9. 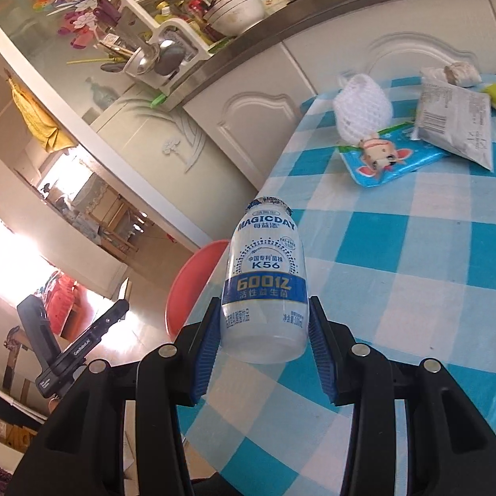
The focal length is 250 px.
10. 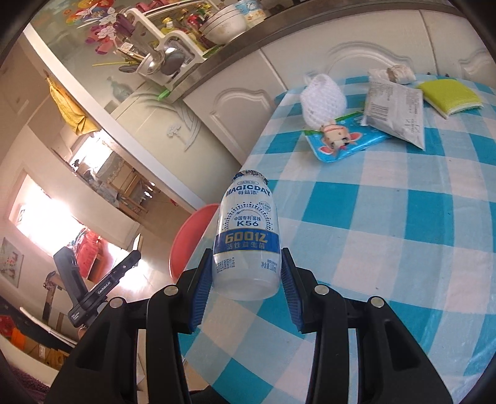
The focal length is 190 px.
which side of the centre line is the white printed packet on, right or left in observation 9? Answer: Right.
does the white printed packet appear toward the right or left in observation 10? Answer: Right.
